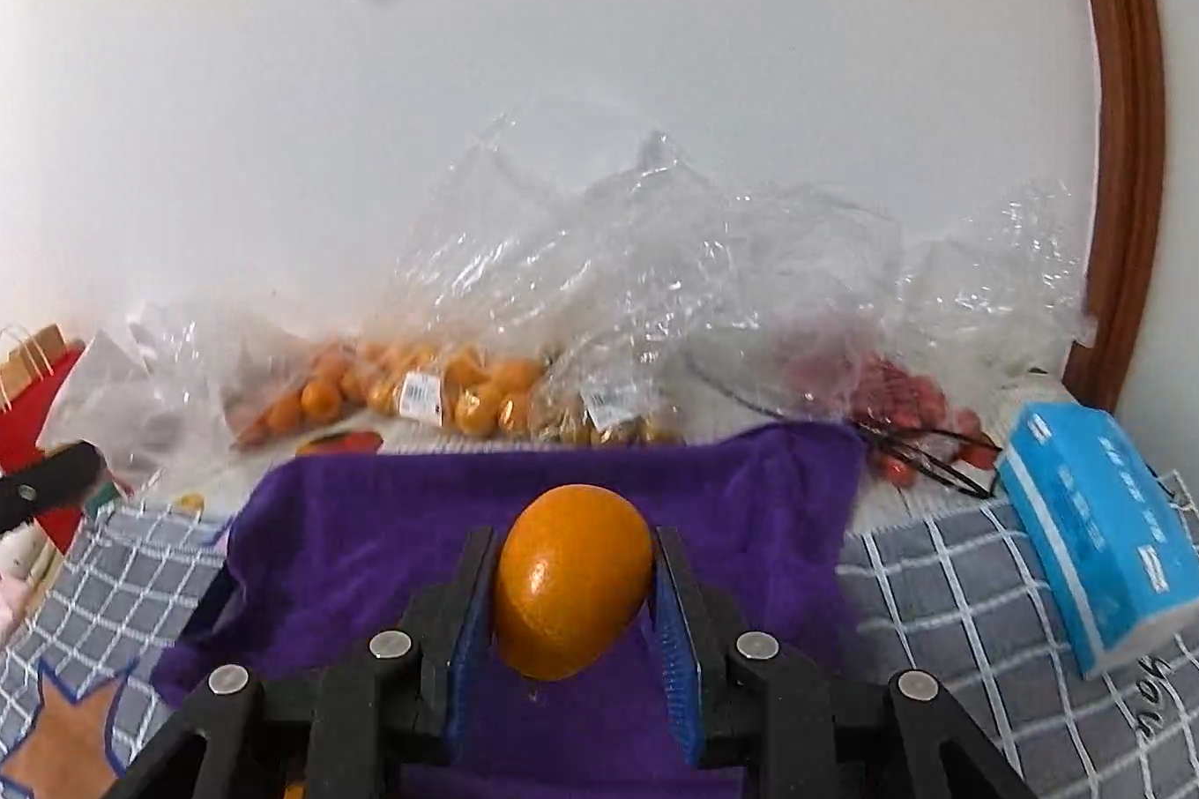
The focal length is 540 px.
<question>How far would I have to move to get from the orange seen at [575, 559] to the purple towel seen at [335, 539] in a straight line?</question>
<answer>A straight line from the orange seen at [575, 559] to the purple towel seen at [335, 539] would be 28.5 centimetres long.</answer>
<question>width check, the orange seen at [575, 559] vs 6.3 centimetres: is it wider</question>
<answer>No</answer>
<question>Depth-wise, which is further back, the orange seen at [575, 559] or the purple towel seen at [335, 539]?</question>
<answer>Checking the orange seen at [575, 559] against the purple towel seen at [335, 539], the farther from the camera turns out to be the purple towel.</answer>
